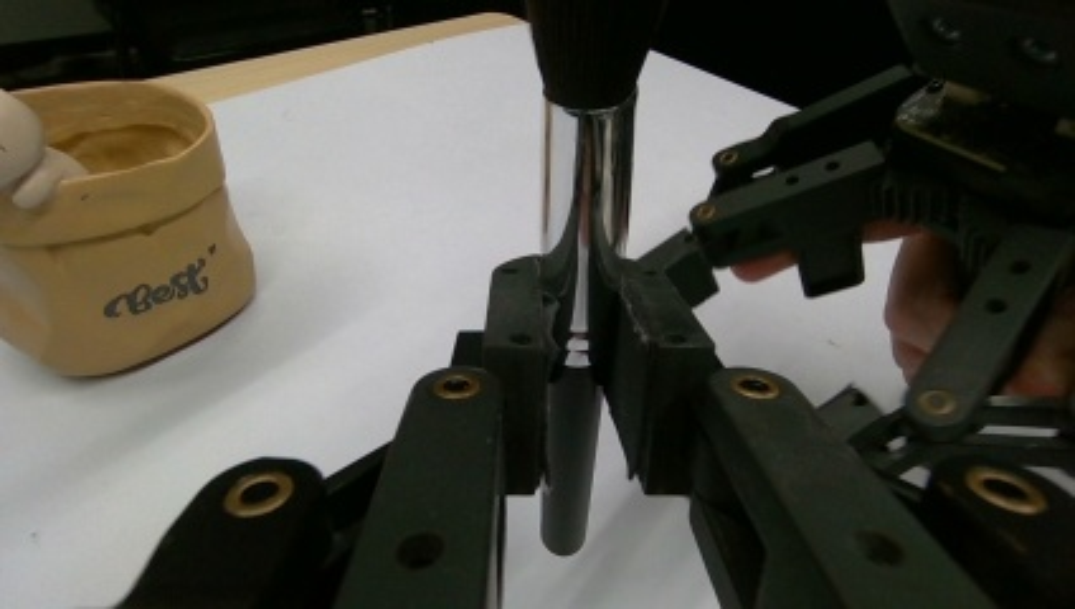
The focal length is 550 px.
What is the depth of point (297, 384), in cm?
20.7
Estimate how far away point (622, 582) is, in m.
0.171
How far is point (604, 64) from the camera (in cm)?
7.1
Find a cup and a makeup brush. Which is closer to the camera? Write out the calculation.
Cup: pixel (122, 229), depth ≈ 16.8 cm
Makeup brush: pixel (586, 178), depth ≈ 8.2 cm
Depths: 8.2 < 16.8
Closer: makeup brush
